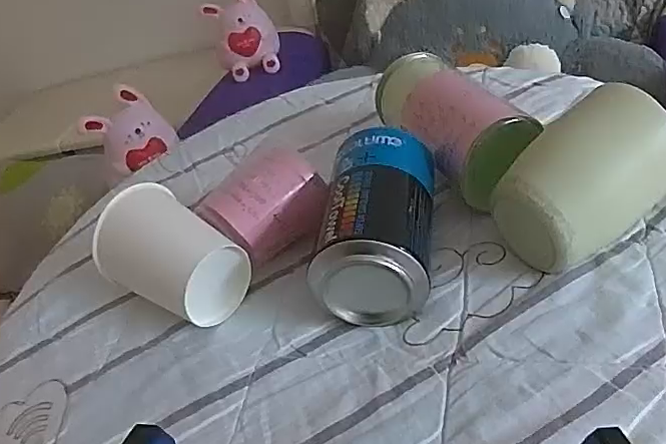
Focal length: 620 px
Question: If the arms must not cross, with one working from the image's left and the other from its right, which object goes to the right arm, the pink cup at <271, 200> or the white cup at <154, 246>?
Answer: the pink cup

Question: Suppose an object were set at the exact midpoint of the pink cup at <271, 200> and the white cup at <154, 246>. Would it show up right of the pink cup at <271, 200> in the image?
Answer: no

